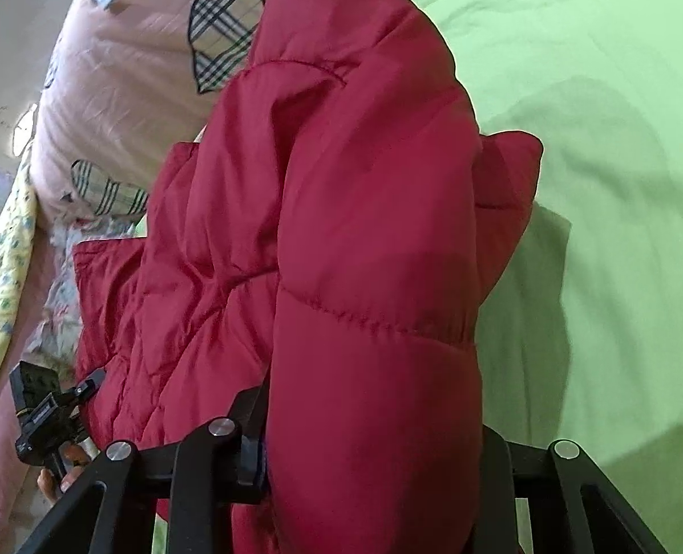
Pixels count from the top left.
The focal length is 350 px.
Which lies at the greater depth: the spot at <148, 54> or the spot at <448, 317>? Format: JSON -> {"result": "spot at <148, 54>"}
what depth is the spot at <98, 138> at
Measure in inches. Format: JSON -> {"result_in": 19.4}
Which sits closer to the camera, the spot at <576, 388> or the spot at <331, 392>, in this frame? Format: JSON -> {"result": "spot at <331, 392>"}
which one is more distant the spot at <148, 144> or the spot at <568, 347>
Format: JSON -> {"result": "spot at <148, 144>"}
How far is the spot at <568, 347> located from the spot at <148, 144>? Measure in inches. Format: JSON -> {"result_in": 25.5}
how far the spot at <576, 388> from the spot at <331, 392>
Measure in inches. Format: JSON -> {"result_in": 5.2}
